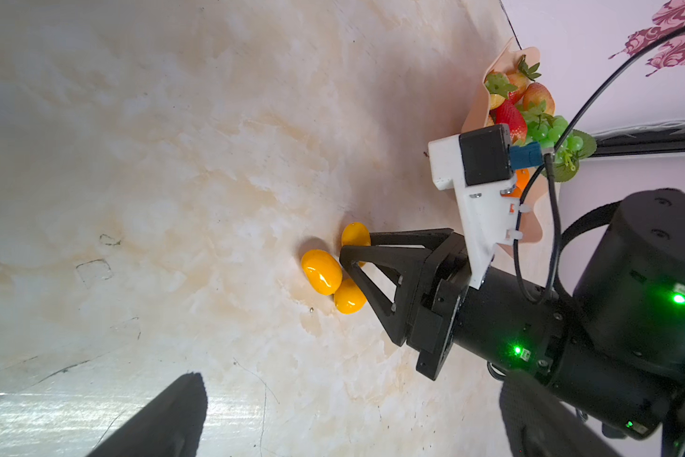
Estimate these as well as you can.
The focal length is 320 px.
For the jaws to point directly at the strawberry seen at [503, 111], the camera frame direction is up.
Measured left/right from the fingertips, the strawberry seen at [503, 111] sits 18.8 cm right.
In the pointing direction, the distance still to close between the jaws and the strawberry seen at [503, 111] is 33.0 cm.
